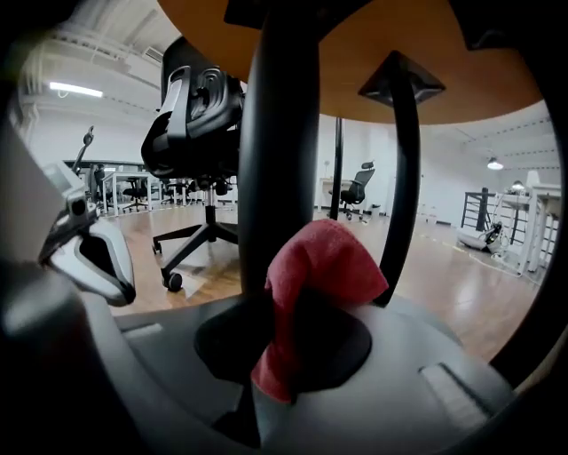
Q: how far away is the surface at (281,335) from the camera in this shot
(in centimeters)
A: 8.2 centimeters
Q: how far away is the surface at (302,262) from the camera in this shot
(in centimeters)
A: 9.0 centimeters
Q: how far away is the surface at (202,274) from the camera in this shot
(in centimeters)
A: 48.1 centimeters
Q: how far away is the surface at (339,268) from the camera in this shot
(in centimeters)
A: 9.4 centimeters
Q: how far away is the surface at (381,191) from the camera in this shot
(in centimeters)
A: 311.7 centimeters
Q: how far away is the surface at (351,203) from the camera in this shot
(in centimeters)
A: 232.5 centimeters
